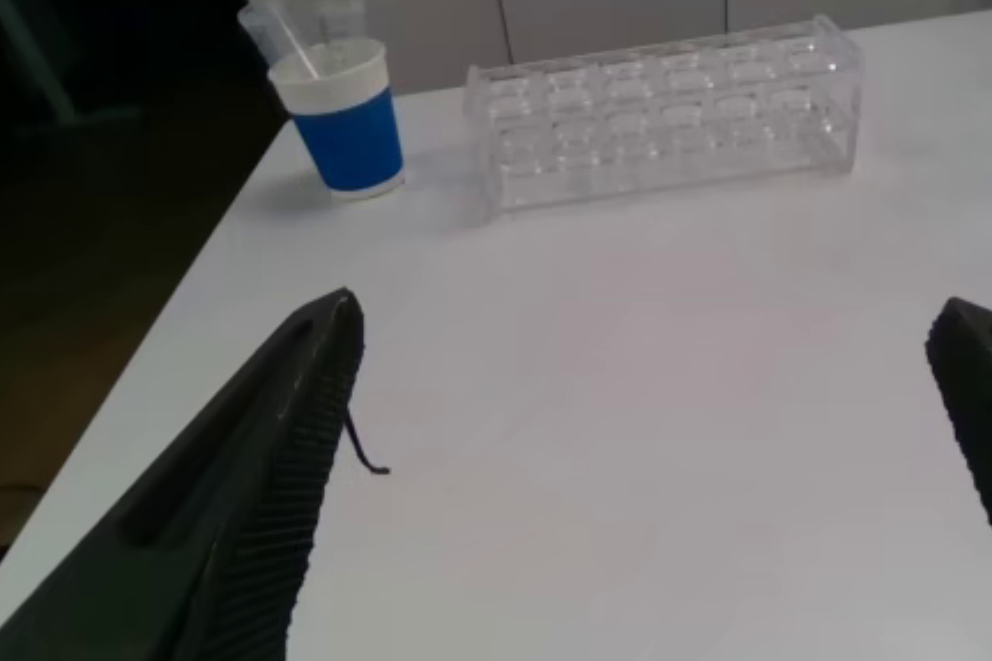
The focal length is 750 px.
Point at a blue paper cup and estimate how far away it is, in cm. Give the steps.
Location: (341, 107)
Endpoints: (324, 47), (350, 200)
Apparent size = sqrt((350 - 324)^2 + (200 - 47)^2) = 155 px
Physical size: about 10.1 cm
Depth = focal length * physical size / apparent size = 750 * 10.1 / 155 = 48.9 cm
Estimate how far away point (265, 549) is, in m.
0.082
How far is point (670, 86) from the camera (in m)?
0.465
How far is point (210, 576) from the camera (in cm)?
7.1
